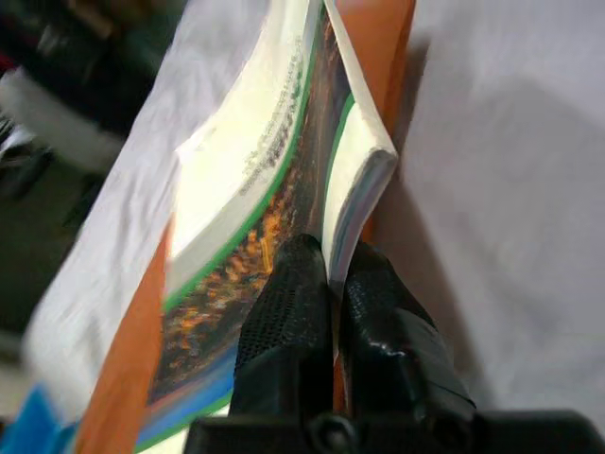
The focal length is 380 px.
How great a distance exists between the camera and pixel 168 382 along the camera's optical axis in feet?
0.516

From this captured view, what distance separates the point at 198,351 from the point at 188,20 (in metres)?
1.044

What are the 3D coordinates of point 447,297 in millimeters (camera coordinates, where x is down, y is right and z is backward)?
(46, 90, -236)

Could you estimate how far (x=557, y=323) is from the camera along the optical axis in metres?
0.190

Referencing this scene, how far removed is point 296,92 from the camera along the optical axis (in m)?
0.160

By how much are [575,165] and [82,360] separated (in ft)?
1.958

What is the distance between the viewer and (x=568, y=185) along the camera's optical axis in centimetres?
22.2

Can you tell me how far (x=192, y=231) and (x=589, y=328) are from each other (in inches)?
8.04

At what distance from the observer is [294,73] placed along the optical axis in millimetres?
168

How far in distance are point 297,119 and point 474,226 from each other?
0.157 meters

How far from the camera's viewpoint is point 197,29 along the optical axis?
0.901 meters

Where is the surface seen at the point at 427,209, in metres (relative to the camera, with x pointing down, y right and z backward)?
(-0.011, 0.092, -0.279)

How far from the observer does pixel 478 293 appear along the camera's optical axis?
22.4cm

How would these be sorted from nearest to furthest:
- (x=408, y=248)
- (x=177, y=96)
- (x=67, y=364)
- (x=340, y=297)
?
(x=340, y=297), (x=408, y=248), (x=67, y=364), (x=177, y=96)

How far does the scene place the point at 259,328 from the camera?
6.4 centimetres

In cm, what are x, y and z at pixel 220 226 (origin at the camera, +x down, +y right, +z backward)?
(0.1, -3.9, -18.2)

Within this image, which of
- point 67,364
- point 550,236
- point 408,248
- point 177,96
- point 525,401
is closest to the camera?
point 525,401

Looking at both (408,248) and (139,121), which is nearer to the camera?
(408,248)

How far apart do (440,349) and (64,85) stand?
1.112m

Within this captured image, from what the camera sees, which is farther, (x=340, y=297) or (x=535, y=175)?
(x=535, y=175)

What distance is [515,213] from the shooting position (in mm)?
235

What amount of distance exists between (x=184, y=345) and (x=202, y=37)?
851 mm

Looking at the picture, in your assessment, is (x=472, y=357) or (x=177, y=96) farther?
(x=177, y=96)
